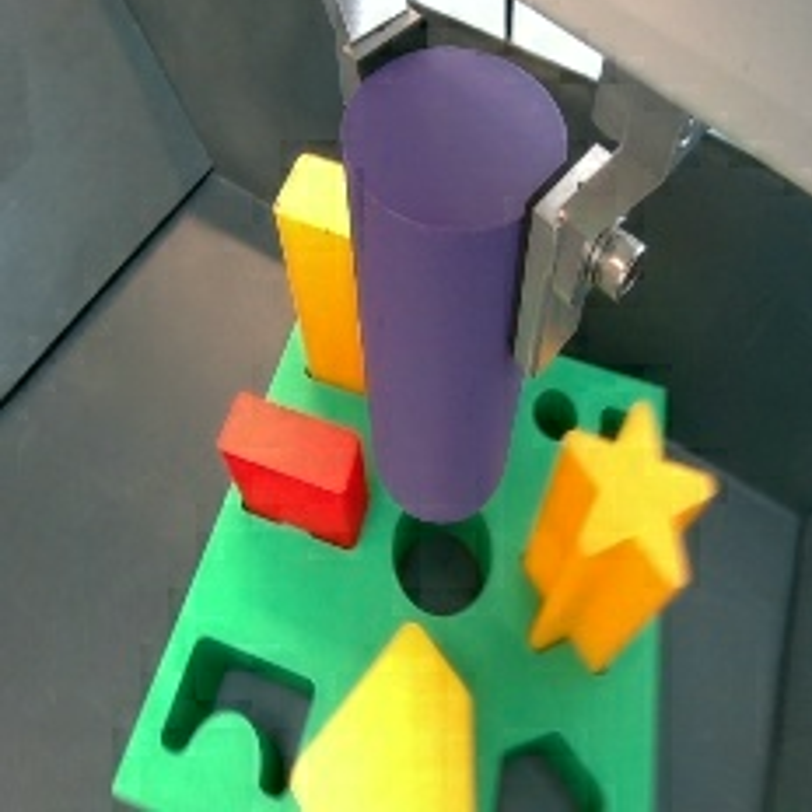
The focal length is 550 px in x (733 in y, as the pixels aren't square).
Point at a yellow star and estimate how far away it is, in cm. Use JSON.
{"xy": [603, 551], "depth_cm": 18.5}
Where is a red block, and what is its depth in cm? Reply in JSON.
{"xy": [295, 467], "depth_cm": 24.6}
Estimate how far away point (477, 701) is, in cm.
25.4
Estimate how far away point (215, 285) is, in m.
0.420
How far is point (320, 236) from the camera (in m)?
0.247
